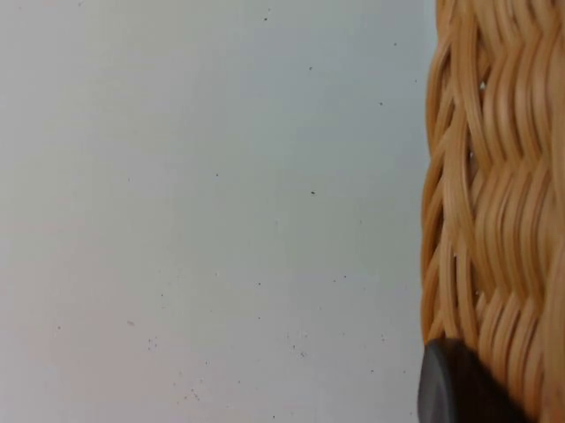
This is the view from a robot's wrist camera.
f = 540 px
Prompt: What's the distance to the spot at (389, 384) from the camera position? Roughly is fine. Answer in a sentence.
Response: Measured from the camera, the spot at (389, 384) is 11 in away.

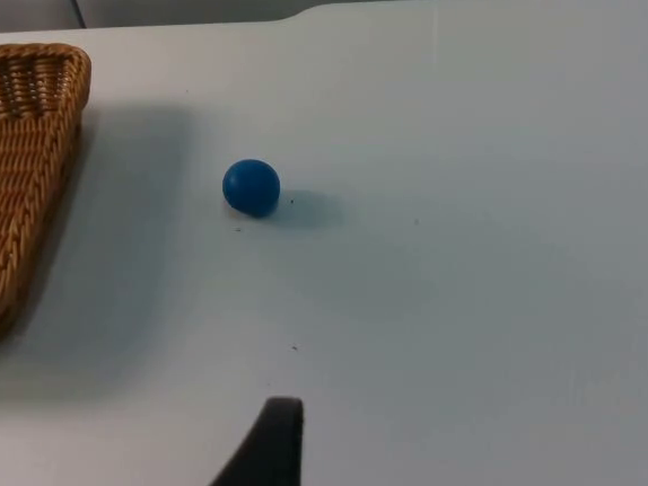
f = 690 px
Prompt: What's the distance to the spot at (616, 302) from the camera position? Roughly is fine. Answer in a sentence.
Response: Measured from the camera, the spot at (616, 302) is 18 in away.

